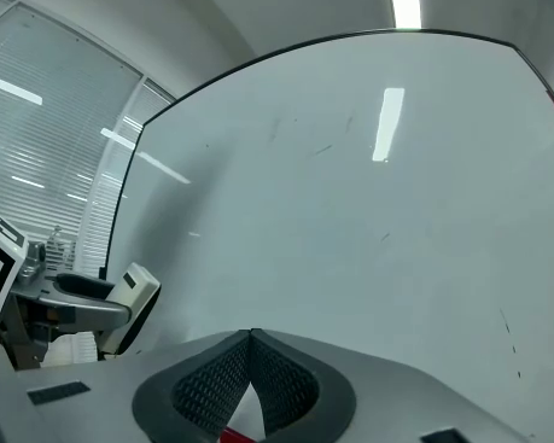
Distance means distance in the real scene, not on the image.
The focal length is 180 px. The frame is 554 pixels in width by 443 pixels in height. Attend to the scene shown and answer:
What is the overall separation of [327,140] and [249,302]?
256 millimetres

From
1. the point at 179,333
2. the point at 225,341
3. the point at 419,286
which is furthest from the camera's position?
the point at 179,333

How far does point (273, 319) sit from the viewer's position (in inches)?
8.40

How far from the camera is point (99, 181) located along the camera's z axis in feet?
2.247

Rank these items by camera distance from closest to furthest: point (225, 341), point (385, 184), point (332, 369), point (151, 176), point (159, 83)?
point (332, 369)
point (225, 341)
point (385, 184)
point (151, 176)
point (159, 83)

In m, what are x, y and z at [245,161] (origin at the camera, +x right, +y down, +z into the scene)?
(-0.052, -0.103, 0.300)

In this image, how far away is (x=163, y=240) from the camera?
12.93 inches

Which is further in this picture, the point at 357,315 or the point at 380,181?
the point at 380,181

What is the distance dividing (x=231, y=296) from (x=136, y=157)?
55.6 centimetres

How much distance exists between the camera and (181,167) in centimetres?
36.6

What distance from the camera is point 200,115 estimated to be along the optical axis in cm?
39.4

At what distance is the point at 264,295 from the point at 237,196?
159 millimetres

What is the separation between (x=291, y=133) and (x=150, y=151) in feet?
1.425

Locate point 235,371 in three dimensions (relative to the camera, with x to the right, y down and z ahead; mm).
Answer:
(-20, 78, 75)

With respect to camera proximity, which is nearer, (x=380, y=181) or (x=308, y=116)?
(x=380, y=181)

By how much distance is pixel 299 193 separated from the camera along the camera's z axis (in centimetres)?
24.9

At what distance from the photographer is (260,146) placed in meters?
0.298

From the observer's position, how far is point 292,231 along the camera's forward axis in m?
0.238

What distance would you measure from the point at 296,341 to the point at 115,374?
82 millimetres

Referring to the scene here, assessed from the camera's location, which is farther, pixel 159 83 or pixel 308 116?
pixel 159 83

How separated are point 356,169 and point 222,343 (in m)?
0.240

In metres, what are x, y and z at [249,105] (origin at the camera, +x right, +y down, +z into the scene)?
(-0.052, -0.237, 0.338)

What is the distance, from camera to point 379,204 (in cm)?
20.9
